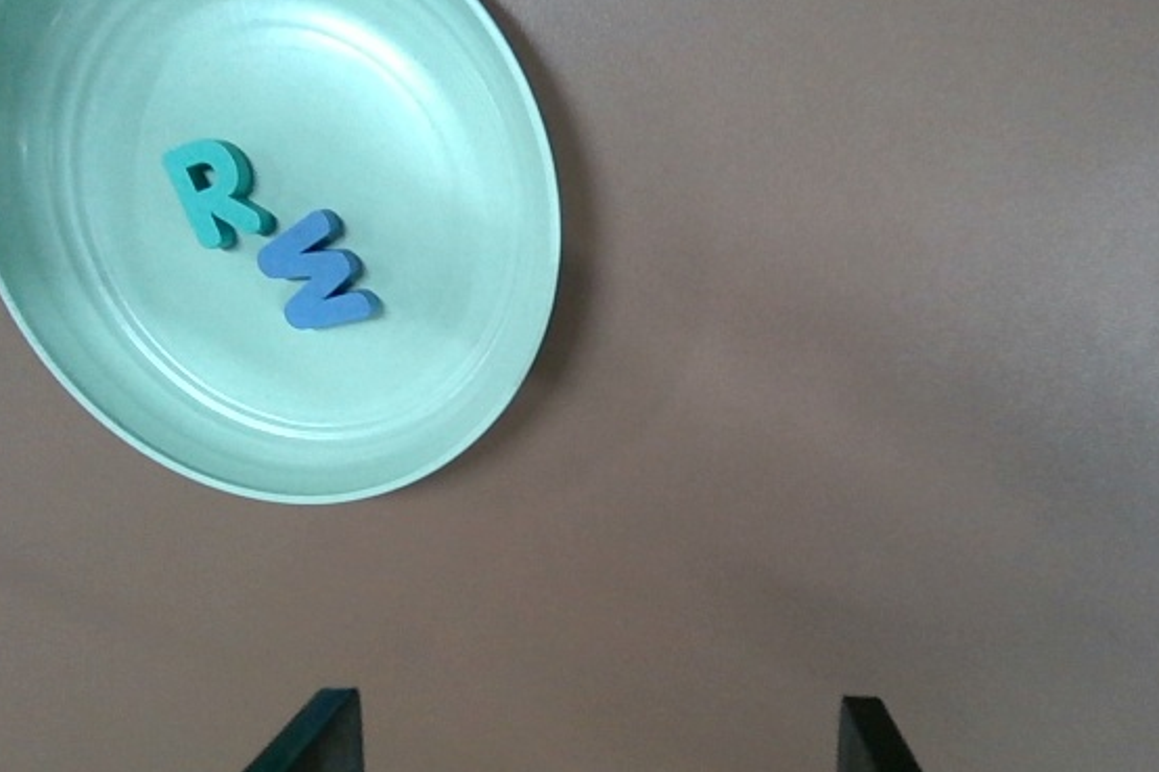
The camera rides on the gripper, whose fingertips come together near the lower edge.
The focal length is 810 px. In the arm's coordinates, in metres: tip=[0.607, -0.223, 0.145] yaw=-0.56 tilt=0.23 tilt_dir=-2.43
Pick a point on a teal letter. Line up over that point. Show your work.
Teal letter: at (212, 170)
Where the gripper would land: (652, 472)
Offset right in the picture ≈ -0.148 m
Offset up in the picture ≈ 0.112 m
Picture right, in the arm's axes = (cos(yaw), sin(yaw)) = (cos(-0.56), sin(-0.56)) = (0.847, -0.531)
Picture up, in the arm's axes = (-sin(yaw), cos(yaw)) = (0.531, 0.847)
Move = offset right * picture right + offset up * picture up = -0.148 * (0.847, -0.531) + 0.112 * (0.531, 0.847) = (-0.066, 0.173) m
Target = tip + move = (0.607, -0.223) + (-0.066, 0.173) = (0.541, -0.050) m
Distance to move = sqrt((-0.066)^2 + 0.173^2) = 0.185 m
Lined up to begin with (within 0.02 m)? 0.185 >= 0.02, so no
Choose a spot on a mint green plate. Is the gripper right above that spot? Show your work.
Mint green plate: at (319, 44)
Where the gripper would land: (652, 472)
Offset right in the picture ≈ -0.105 m
Offset up in the picture ≈ 0.150 m
Picture right, in the arm's axes = (cos(yaw), sin(yaw)) = (cos(-0.56), sin(-0.56)) = (0.847, -0.531)
Picture up, in the arm's axes = (-sin(yaw), cos(yaw)) = (0.531, 0.847)
Move = offset right * picture right + offset up * picture up = -0.105 * (0.847, -0.531) + 0.150 * (0.531, 0.847) = (-0.009, 0.183) m
Target = tip + move = (0.607, -0.223) + (-0.009, 0.183) = (0.598, -0.040) m
Distance to move = sqrt((-0.009)^2 + 0.183^2) = 0.183 m
Lined up (within 0.02 m)? 0.183 >= 0.02, so no
